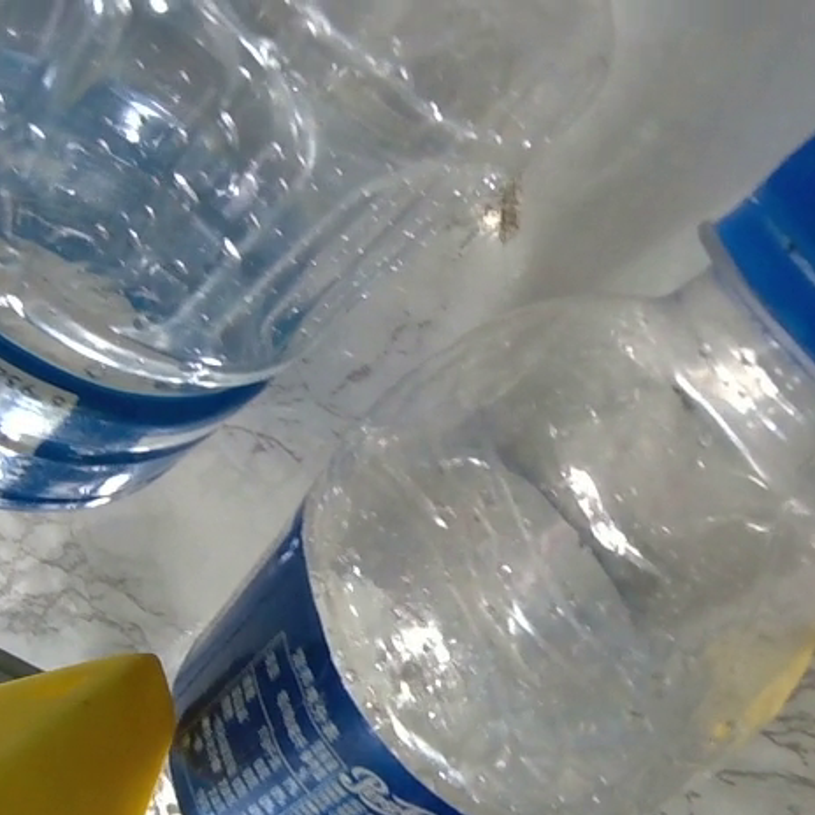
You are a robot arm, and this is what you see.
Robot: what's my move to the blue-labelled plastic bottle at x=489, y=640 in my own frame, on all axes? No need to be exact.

Left by 2 mm / up by 17 mm / back by 9 mm.

